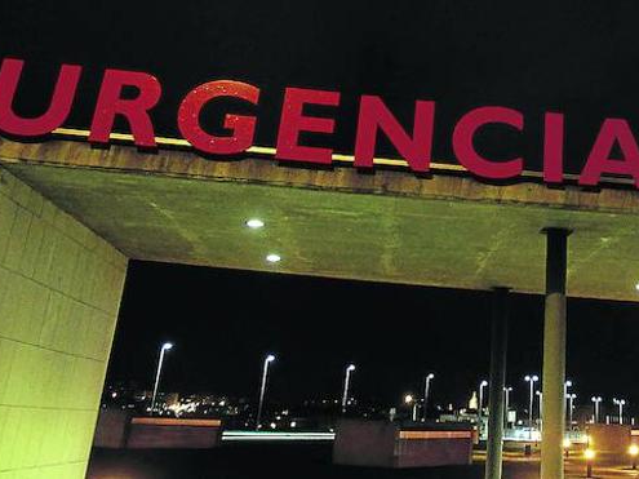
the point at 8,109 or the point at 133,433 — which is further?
the point at 133,433

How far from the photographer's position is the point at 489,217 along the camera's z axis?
13.9 meters

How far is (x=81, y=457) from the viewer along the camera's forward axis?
18705mm

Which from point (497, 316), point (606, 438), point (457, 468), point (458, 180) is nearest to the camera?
point (458, 180)

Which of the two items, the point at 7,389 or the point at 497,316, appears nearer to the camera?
the point at 7,389

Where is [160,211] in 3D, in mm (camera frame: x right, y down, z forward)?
(-3734, -669, 15323)

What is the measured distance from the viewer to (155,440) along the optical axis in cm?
3281

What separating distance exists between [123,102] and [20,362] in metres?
6.36

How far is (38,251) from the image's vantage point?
14.9 m

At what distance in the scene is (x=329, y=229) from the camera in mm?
15819

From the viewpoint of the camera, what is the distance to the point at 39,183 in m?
13.9

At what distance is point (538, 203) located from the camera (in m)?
12.8

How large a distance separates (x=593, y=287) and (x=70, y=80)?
16.5 metres

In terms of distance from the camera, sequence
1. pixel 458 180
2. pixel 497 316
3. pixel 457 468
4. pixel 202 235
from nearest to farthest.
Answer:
1. pixel 458 180
2. pixel 202 235
3. pixel 497 316
4. pixel 457 468

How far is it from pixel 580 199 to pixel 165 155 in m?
8.25

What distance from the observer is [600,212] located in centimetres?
1301

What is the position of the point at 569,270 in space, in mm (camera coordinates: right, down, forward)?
(7186, 887, 18606)

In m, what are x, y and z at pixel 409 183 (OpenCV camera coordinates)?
(1.79, -1.10, 12.88)

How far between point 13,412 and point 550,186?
12.6 metres

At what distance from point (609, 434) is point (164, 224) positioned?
4588 cm

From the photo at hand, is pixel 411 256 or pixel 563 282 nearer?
pixel 563 282

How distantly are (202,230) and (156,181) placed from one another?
3.80 m

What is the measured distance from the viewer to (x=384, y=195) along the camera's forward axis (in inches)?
510
